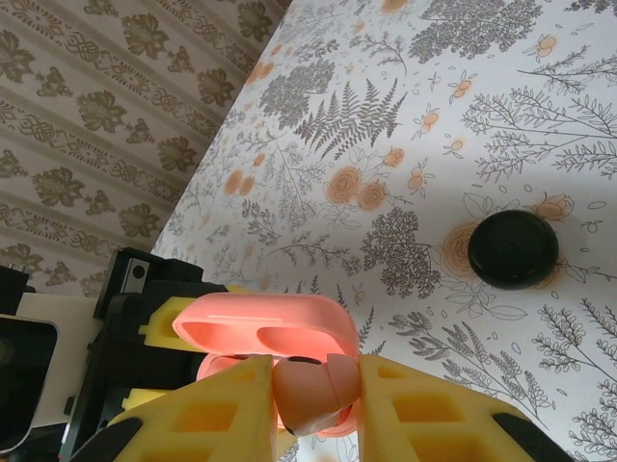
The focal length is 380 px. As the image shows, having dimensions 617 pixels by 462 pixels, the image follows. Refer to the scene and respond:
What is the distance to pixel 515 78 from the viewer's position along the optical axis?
0.920ft

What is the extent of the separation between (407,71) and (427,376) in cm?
35.1

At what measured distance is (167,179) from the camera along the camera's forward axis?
694mm

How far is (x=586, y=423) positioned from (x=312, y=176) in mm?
303

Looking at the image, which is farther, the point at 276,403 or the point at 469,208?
the point at 469,208

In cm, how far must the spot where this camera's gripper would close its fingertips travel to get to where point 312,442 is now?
22.4

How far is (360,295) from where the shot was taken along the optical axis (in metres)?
0.303

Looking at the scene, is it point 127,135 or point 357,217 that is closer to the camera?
point 357,217

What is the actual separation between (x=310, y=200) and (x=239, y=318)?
11.63 inches

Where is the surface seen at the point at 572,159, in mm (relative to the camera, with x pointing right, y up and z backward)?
(162, 44, -231)

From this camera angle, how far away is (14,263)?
604 millimetres

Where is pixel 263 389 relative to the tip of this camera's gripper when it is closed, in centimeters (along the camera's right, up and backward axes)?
(-1.0, 0.5, 2.0)

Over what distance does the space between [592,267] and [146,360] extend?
0.761ft

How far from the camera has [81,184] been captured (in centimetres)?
62.0

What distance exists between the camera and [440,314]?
252 millimetres

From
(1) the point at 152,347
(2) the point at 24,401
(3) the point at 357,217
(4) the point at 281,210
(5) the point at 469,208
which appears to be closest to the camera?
(2) the point at 24,401

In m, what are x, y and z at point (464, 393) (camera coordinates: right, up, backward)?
(0.029, -0.031, -0.070)

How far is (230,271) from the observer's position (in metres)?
0.447

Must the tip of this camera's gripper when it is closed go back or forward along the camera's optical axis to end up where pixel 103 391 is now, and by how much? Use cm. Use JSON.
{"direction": "forward", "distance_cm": 5.9}

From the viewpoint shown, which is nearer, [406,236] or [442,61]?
[406,236]

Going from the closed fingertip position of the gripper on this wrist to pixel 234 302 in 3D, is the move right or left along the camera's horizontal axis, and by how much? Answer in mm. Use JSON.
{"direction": "left", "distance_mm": 23}

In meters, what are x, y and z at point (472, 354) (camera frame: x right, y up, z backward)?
(0.098, -0.075, -0.227)

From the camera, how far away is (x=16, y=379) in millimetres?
134

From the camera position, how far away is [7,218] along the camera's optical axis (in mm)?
579

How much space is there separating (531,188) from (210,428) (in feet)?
0.798

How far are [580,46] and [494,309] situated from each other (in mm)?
190

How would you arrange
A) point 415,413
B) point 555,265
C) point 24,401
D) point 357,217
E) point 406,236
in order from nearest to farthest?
1. point 415,413
2. point 24,401
3. point 555,265
4. point 406,236
5. point 357,217
